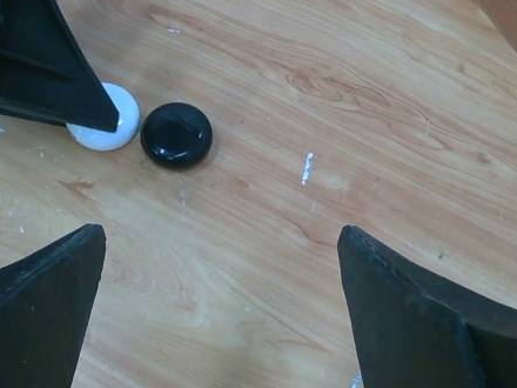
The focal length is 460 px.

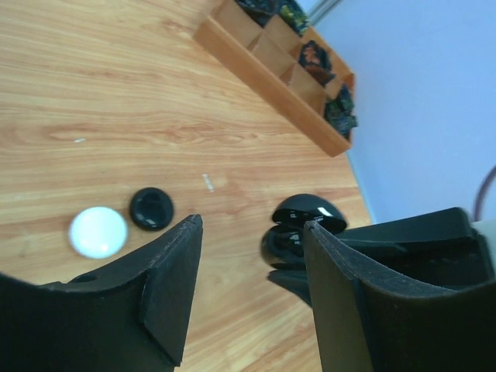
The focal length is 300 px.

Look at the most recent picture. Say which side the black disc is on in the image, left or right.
left
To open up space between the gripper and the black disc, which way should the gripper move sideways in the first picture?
right
